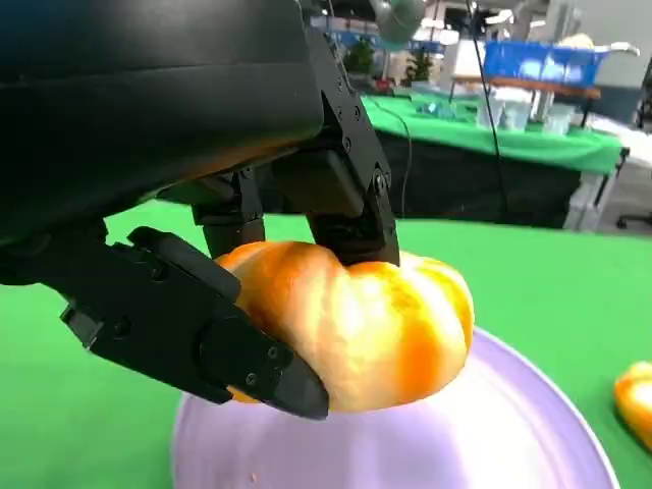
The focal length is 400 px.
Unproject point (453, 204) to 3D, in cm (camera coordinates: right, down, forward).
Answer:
(26.2, -9.0, 86.1)

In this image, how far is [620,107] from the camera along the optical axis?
51.44 inches

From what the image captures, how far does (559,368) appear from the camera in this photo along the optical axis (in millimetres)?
276

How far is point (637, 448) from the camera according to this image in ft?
0.713

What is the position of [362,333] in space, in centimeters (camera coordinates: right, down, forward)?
(0.9, 2.6, 12.0)

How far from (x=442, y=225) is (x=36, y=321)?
443 millimetres

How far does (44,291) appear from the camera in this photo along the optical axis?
30.8 centimetres

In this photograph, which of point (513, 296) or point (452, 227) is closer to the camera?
point (513, 296)

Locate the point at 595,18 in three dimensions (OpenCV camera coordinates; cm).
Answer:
(82.8, -71.6, 124.4)

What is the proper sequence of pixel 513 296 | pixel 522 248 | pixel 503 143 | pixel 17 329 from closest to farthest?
1. pixel 17 329
2. pixel 513 296
3. pixel 522 248
4. pixel 503 143

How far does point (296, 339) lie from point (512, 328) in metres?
0.257

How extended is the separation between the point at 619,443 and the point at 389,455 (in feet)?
0.434

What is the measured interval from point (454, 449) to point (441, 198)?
70.4 centimetres

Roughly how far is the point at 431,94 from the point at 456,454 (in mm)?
1351

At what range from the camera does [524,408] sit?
9.07 inches

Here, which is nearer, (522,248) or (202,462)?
(202,462)

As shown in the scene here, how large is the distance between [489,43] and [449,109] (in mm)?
163

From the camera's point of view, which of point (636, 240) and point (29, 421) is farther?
point (636, 240)

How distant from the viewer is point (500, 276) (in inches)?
15.88

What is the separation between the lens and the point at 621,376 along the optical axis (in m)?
0.248

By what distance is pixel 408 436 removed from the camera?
0.692 feet

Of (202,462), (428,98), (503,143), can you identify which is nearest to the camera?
(202,462)

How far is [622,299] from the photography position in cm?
38.0
